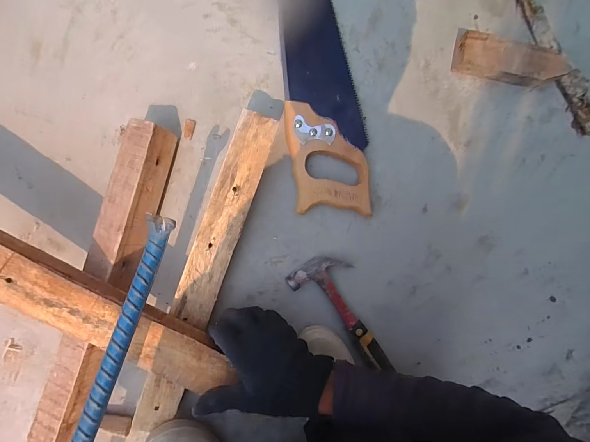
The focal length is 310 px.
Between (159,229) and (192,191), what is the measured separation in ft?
0.565

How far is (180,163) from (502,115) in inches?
21.90

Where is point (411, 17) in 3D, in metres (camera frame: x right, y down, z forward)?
(0.195, -0.342, 0.516)

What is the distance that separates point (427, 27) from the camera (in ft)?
1.716

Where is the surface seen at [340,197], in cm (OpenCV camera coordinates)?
(7.0, -3.7, 47.3)

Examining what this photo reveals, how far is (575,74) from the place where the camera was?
54.4 cm

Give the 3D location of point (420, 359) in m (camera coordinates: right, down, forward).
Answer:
(0.213, 0.236, 0.521)

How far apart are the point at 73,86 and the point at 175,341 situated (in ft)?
1.263

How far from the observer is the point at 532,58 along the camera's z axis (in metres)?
0.508

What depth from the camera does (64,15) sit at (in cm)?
43.5

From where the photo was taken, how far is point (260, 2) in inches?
18.75

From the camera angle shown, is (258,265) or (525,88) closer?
(258,265)

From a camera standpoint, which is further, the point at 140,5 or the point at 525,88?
the point at 525,88

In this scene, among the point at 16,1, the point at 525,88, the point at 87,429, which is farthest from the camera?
the point at 525,88

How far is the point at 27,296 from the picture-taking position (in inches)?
13.33

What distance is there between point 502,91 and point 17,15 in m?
0.752

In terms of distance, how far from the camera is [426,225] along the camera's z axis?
1.720 feet

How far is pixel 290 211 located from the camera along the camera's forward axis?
0.490 meters

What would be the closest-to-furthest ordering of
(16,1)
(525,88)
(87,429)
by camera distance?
(87,429)
(16,1)
(525,88)

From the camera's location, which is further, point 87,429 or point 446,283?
point 446,283

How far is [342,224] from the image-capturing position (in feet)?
1.650

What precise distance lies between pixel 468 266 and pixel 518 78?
0.329 meters

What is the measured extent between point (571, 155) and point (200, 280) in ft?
2.200
